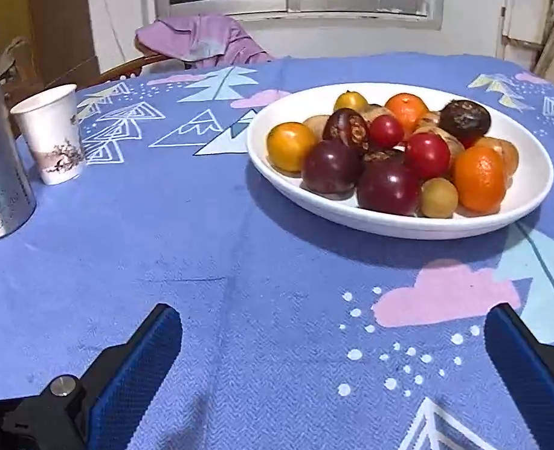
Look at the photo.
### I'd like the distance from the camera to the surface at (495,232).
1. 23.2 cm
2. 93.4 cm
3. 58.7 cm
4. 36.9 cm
1. 23.2 cm

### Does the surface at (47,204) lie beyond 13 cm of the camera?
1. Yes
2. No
1. Yes

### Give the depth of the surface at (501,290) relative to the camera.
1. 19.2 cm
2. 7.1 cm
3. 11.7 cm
1. 19.2 cm

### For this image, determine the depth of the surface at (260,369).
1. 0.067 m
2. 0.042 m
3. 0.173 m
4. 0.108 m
3. 0.173 m

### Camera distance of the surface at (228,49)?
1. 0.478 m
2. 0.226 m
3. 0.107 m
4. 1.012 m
4. 1.012 m

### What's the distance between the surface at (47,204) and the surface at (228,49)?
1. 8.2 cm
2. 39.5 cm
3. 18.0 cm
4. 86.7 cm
4. 86.7 cm

